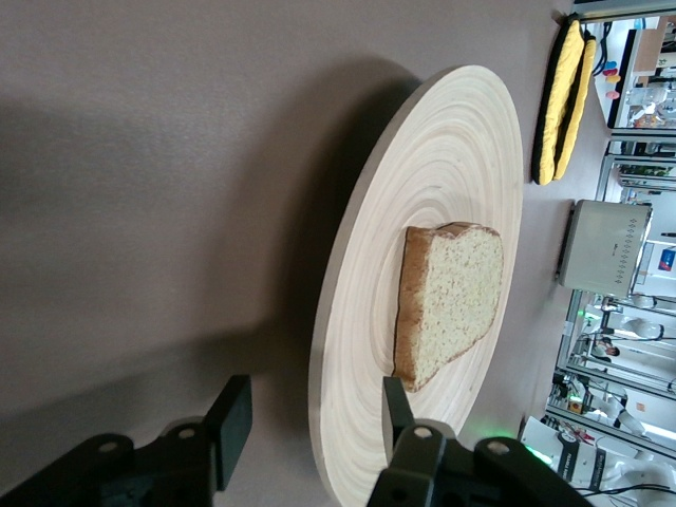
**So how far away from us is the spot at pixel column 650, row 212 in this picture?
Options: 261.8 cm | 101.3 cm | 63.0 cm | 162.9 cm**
101.3 cm

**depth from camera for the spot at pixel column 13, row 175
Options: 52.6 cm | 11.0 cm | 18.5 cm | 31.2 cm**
11.0 cm

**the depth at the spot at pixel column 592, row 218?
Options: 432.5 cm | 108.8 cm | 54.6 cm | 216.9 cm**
108.8 cm

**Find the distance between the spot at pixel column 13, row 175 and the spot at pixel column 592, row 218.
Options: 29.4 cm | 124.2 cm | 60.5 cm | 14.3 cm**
124.2 cm

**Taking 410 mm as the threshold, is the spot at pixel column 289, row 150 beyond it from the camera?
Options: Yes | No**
No

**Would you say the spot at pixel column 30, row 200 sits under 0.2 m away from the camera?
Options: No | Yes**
Yes

